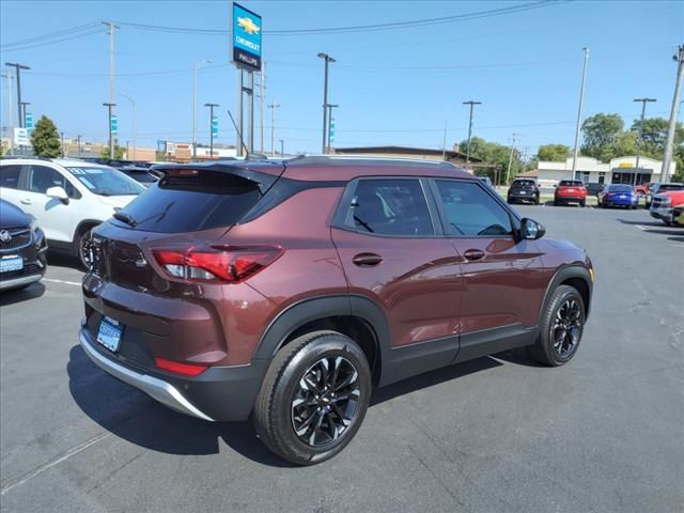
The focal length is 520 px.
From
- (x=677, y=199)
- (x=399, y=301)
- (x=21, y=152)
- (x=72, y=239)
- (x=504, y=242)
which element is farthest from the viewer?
(x=21, y=152)

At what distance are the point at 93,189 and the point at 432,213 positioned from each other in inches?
268

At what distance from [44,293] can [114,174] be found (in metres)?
3.04

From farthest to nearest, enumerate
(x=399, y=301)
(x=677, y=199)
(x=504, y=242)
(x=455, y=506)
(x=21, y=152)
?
(x=21, y=152)
(x=677, y=199)
(x=504, y=242)
(x=399, y=301)
(x=455, y=506)

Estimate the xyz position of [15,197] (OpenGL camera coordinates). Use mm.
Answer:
(-5546, 1008, -8875)

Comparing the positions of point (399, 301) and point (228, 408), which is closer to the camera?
point (228, 408)

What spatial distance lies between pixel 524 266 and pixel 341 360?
1.86 meters

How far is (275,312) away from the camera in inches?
106

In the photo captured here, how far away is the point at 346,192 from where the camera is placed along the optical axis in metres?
3.20

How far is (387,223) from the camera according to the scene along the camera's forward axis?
3.35 metres

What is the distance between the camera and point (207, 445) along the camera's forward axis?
3.28 m

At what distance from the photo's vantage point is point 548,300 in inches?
172

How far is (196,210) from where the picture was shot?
2982 mm

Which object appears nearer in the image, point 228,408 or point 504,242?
point 228,408

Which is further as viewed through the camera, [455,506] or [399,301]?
[399,301]

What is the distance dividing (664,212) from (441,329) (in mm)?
18534

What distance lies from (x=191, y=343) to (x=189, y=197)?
0.96 m

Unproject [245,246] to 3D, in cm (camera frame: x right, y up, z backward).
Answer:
(-50, 5, -268)

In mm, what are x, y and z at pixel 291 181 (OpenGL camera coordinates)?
(-292, 433, -3000)

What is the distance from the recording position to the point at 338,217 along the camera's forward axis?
3.09 meters

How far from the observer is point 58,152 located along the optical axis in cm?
4697

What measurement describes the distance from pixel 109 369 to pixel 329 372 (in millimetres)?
1275

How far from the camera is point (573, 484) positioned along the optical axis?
2881mm
